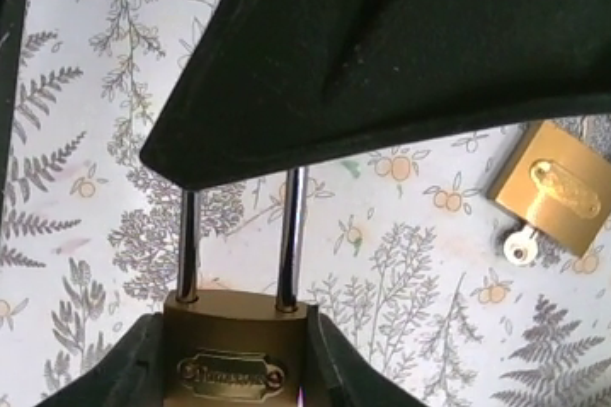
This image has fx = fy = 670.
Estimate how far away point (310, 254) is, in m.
0.35
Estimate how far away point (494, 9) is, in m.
0.10
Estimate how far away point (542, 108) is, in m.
0.10
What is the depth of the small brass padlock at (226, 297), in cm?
14.2
